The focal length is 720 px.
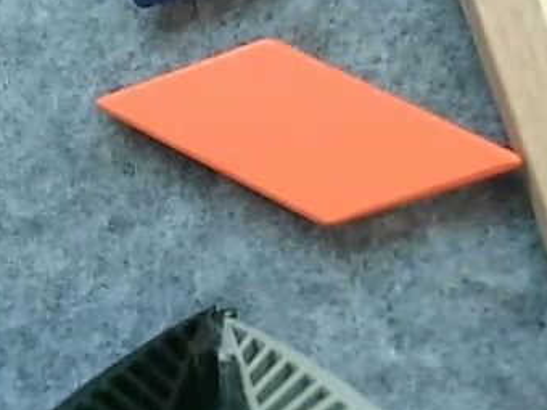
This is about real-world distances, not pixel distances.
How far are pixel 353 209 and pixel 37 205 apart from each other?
0.200 feet

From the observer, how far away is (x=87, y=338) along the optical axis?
0.446 feet

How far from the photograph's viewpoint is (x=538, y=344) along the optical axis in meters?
0.13

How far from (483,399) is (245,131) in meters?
0.06

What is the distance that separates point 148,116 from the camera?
12.8 centimetres

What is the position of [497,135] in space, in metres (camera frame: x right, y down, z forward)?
(0.039, -0.012, 0.130)

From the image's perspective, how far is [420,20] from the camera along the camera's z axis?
13.3cm

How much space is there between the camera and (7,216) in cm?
13.9

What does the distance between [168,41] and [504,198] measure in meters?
0.07

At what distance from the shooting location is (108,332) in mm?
135

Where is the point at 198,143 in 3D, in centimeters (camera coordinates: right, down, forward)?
(-1.3, -1.1, 12.7)

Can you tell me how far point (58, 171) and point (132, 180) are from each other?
1.5 centimetres

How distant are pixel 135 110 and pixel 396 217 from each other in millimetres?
50

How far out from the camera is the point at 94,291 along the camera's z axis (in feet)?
0.45

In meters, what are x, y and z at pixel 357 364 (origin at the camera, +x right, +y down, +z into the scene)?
(0.015, 0.029, 0.130)

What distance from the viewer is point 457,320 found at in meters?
0.13

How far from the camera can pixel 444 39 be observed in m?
0.13
